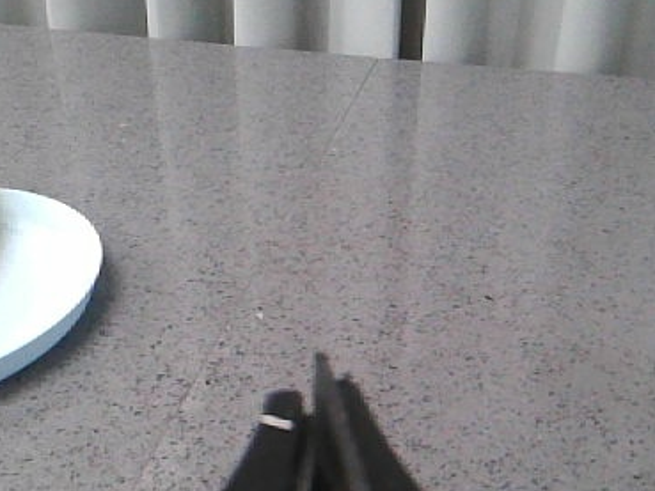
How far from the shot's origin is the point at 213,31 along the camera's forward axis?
84.2 cm

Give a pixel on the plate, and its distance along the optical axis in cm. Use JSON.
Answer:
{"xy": [32, 280], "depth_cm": 45.5}

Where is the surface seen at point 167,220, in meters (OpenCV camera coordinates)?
(-0.096, -0.015, 0.521)

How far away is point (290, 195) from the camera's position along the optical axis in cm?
55.0

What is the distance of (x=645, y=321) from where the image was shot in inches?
17.29

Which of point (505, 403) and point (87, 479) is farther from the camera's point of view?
point (505, 403)

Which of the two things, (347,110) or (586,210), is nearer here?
(586,210)

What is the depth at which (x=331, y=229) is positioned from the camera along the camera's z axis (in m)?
0.513

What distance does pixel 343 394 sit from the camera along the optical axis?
0.111m

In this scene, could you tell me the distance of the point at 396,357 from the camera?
1.348 ft

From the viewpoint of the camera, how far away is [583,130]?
0.644 metres

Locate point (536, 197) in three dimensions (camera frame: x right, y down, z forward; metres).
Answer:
(0.131, -0.030, 0.552)

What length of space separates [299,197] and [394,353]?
0.539ft

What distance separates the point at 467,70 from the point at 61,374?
483 millimetres

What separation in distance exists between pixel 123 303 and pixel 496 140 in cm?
30.7

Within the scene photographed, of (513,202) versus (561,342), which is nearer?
(561,342)

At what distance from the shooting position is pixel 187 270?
1.550 ft
